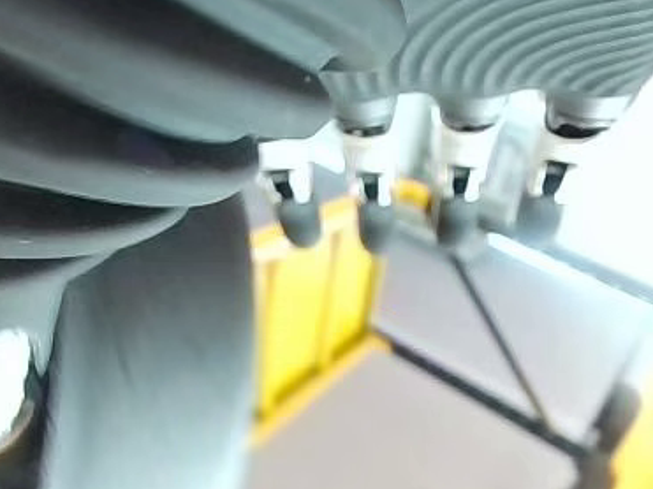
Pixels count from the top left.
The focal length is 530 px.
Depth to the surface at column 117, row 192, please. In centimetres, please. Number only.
6.6

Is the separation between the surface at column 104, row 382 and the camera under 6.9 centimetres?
No

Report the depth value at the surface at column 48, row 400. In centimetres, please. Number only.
10.1

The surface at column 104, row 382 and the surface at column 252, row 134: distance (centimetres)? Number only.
4.9

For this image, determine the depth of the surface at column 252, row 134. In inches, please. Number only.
2.9

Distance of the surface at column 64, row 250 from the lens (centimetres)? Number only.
7.0

